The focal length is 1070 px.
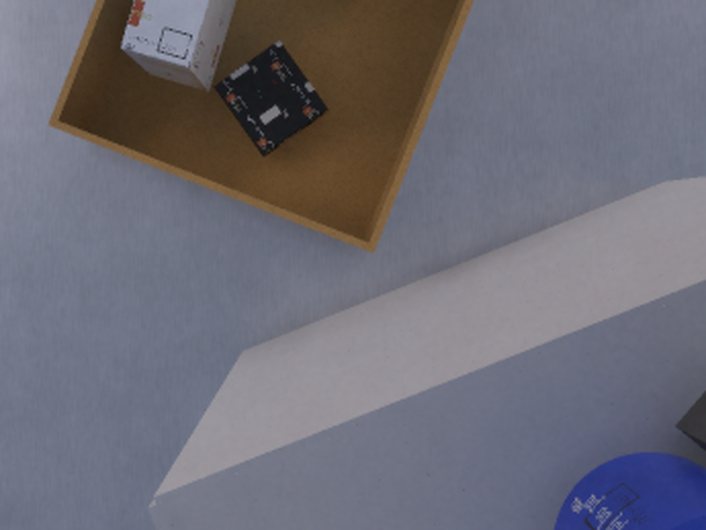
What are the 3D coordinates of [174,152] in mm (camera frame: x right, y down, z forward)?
(-171, -108, 1018)

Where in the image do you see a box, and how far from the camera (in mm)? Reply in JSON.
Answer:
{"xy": [271, 99], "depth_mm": 992}

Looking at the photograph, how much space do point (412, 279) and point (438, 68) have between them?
219 millimetres

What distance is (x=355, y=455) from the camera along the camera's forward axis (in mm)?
477

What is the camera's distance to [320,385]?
24.03 inches

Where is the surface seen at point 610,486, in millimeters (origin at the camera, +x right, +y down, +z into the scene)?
(102, 88, 446)

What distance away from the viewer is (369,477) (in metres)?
0.48

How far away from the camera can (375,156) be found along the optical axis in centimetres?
102.4

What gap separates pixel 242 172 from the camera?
1.02 m

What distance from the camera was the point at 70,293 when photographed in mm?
1023

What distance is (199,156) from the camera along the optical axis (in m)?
1.02

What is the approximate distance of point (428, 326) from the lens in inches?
26.74
